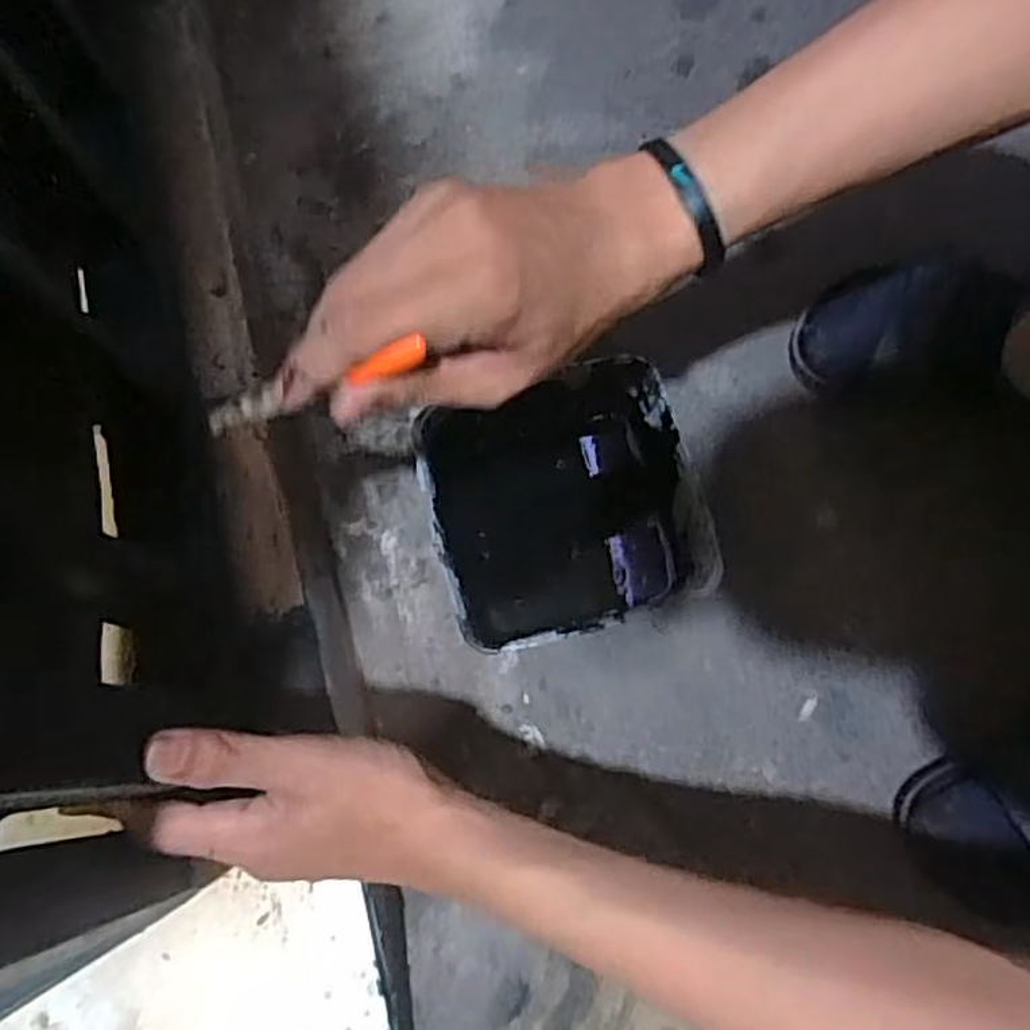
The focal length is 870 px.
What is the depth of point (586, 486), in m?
0.525
